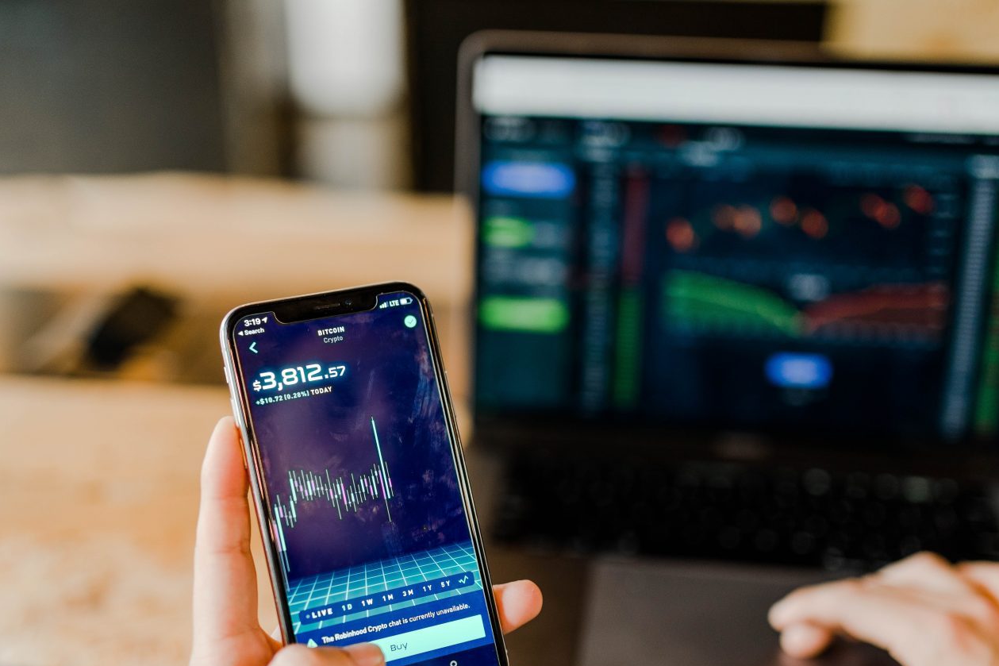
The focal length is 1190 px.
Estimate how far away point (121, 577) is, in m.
0.558
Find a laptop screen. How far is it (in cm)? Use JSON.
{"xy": [767, 244], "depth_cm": 65.8}
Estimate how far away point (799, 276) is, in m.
0.661
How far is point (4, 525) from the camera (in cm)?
59.3
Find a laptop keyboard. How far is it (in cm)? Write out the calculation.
Position in the image: (744, 512)
Edge pixels: (501, 502), (998, 526)
Span in the image = √((998 - 501)² + (526 - 502)²) = 498 px
Actual span ≈ 25.6 cm
Distance from the camera = focal length × actual span / span in the image = 1190 × 25.6 / 498 = 61.2 cm
